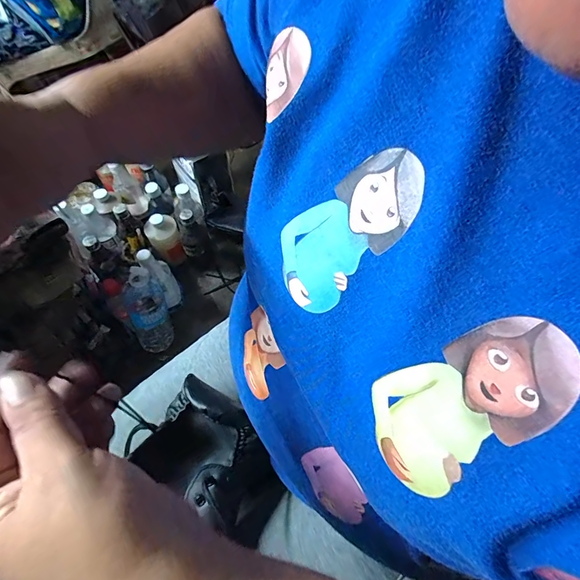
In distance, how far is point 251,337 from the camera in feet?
0.934

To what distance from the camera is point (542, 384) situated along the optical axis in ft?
0.439

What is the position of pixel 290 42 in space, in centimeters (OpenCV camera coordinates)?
(0.0, -12.8, 19.0)

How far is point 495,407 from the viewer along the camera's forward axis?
142 millimetres

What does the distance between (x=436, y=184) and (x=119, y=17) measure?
101.3 centimetres

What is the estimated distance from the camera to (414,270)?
0.519 feet

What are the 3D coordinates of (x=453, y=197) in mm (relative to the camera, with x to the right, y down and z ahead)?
(65, -36, 144)

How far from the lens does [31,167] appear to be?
190 millimetres

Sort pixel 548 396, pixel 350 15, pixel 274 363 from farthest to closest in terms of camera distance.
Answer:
pixel 274 363
pixel 350 15
pixel 548 396

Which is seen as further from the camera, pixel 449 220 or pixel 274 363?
pixel 274 363

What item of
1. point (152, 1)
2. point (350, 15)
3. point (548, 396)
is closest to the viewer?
point (548, 396)

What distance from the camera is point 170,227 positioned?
2.819 feet

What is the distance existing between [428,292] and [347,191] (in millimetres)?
65

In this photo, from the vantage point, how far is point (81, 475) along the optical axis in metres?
0.141

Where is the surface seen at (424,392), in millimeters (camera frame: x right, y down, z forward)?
(57, 44, 156)

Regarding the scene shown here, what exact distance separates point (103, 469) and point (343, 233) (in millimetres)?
149

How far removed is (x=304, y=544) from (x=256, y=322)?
224 millimetres

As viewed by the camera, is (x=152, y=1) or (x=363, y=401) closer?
(x=363, y=401)

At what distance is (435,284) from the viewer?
153 mm

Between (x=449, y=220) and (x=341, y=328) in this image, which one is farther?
(x=341, y=328)

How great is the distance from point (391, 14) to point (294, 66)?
0.052 metres

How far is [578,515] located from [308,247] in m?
0.151

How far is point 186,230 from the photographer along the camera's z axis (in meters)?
0.860
